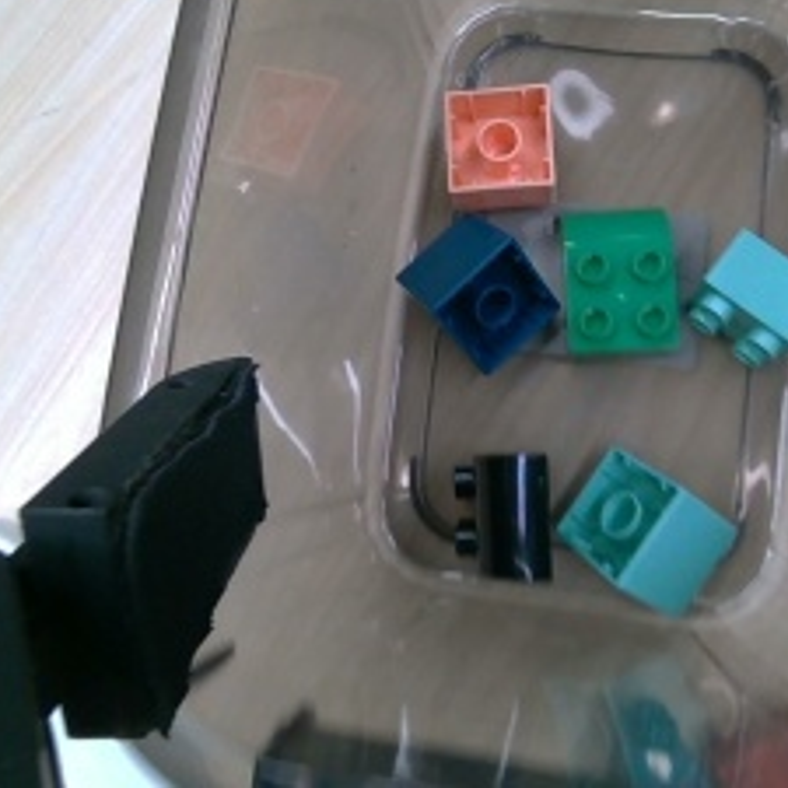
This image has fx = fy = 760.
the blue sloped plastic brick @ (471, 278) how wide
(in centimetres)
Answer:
Around 4.0 cm across.
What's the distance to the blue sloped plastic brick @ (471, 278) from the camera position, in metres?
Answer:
Roughly 0.219 m from the viewpoint.
